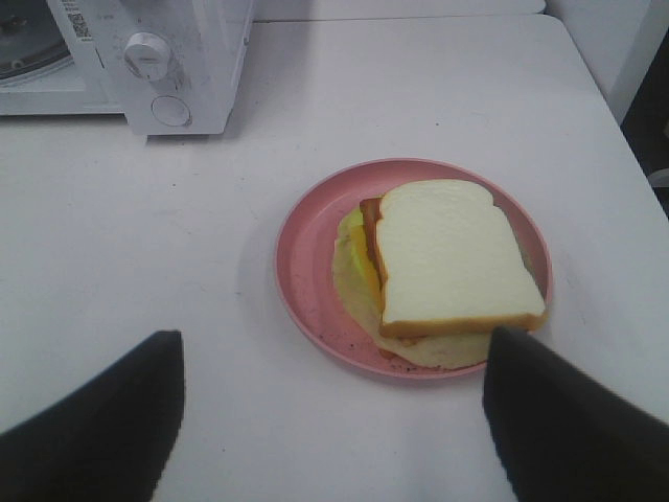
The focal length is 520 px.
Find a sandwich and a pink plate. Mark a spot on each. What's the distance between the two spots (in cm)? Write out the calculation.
Sandwich: at (431, 272), depth ≈ 36.4 cm
Pink plate: at (305, 245), depth ≈ 43.9 cm
Difference in the image plane ≈ 9.3 cm
Depth difference = 43.9 − 36.4 = 7.5 cm
Total distance = √(difference in the image plane² + depth difference²) = √(9.3² + 7.5²) = 11.9 cm
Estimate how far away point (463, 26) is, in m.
0.670
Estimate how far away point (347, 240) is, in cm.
42.2
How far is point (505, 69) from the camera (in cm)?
60.8
